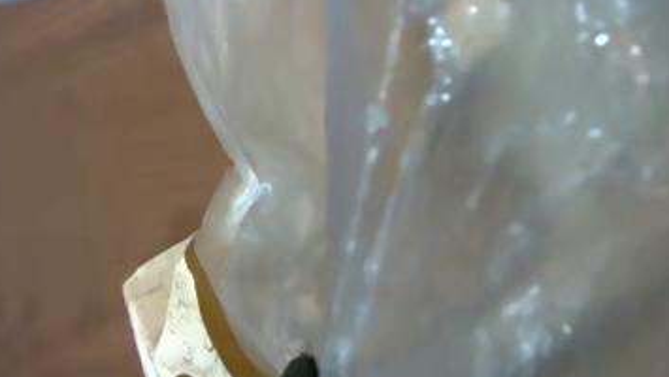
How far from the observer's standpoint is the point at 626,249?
9.6 cm

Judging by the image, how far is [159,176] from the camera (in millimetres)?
180

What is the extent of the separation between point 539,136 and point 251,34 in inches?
2.95

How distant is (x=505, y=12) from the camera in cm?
10.4

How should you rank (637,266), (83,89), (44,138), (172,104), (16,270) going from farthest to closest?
(16,270)
(44,138)
(83,89)
(172,104)
(637,266)

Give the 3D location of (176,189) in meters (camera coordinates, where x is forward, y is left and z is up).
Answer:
(0.176, 0.044, 0.000)

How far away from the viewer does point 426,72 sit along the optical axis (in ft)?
0.378

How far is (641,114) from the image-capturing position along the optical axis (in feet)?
0.304

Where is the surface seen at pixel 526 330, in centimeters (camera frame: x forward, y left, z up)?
(10.8, -3.5, -2.5)

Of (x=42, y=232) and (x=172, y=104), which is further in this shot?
(x=42, y=232)

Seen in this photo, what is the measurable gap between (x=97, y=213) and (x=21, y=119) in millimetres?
53

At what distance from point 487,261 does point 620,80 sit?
0.039m

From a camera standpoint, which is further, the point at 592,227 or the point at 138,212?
the point at 138,212

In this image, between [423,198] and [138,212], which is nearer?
[423,198]

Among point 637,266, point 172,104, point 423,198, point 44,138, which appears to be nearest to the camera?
point 637,266

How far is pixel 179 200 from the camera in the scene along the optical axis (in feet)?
0.578

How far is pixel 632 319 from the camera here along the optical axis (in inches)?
3.87

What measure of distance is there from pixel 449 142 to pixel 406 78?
0.62 inches

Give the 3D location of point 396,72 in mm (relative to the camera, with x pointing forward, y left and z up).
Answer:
(120, -12, 23)

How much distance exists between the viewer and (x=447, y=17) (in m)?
0.111

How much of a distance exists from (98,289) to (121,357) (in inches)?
0.94

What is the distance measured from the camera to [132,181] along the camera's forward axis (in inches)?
7.46

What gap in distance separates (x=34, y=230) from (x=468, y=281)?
182mm
